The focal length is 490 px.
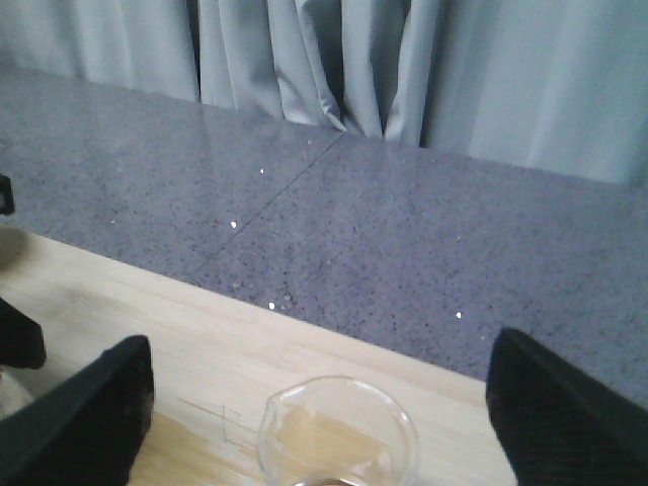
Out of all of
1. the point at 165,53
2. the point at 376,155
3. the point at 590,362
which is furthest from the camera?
the point at 165,53

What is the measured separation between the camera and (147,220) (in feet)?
1.29

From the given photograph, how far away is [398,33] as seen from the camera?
51.3 cm

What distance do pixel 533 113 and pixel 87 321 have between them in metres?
0.44

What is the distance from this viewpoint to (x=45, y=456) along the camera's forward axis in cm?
7.1

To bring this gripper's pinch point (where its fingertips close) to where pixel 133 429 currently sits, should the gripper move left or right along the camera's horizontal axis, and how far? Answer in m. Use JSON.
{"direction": "left", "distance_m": 0.040}

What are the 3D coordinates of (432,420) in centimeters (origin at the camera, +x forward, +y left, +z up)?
(22.6, -4.7, -8.5)

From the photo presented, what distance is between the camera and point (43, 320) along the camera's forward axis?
0.885 feet

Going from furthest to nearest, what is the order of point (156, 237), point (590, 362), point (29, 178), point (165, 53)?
1. point (165, 53)
2. point (29, 178)
3. point (156, 237)
4. point (590, 362)

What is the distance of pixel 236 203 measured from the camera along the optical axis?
16.72 inches

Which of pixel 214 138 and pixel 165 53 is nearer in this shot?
pixel 214 138

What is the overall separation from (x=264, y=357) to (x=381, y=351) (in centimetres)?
6.0

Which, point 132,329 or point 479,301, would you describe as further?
point 479,301

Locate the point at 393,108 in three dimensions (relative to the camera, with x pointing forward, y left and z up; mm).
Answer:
(538, -71, 134)

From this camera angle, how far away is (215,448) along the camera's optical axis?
8.26 inches

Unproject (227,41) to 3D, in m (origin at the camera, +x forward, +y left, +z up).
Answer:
(0.564, 0.114, 0.216)

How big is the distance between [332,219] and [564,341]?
0.19 m

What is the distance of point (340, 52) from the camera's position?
0.54m

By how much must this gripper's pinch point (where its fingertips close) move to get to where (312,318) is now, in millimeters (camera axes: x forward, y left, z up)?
(188, 10, -21)

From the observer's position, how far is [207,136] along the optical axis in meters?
0.54

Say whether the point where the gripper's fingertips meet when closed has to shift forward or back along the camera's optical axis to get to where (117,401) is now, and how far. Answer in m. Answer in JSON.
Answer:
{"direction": "back", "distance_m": 0.023}

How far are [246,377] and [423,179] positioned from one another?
0.30 meters

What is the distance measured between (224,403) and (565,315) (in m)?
0.22

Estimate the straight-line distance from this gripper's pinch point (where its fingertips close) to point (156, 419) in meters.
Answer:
0.14

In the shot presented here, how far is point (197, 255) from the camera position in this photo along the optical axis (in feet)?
1.17

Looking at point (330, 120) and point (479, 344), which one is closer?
point (479, 344)

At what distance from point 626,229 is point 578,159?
0.10m
